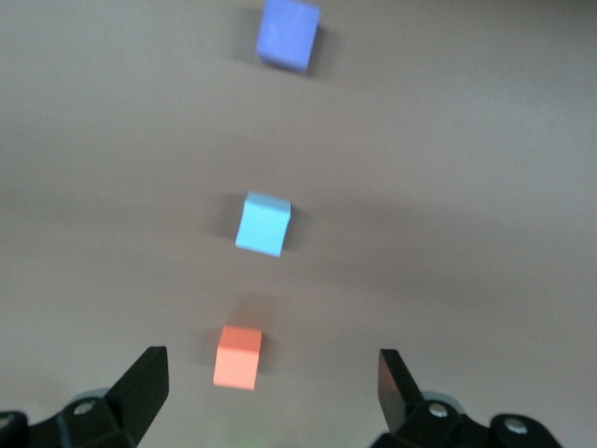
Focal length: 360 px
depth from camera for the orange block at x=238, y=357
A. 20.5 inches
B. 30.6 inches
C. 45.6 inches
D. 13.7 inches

A. 20.5 inches

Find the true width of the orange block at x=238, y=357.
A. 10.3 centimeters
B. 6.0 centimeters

B. 6.0 centimeters

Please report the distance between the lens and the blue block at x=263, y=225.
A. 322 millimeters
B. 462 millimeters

B. 462 millimeters

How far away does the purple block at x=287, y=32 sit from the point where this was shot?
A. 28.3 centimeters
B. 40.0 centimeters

B. 40.0 centimeters

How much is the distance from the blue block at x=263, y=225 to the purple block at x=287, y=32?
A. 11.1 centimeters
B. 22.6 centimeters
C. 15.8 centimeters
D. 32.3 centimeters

B. 22.6 centimeters

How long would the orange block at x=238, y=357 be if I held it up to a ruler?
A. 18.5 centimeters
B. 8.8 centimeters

B. 8.8 centimeters

